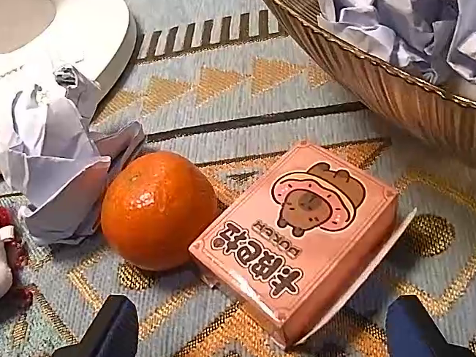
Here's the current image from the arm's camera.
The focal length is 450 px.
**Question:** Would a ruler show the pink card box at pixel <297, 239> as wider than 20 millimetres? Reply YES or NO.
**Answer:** YES

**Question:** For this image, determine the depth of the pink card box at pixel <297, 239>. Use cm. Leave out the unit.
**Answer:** 13.0

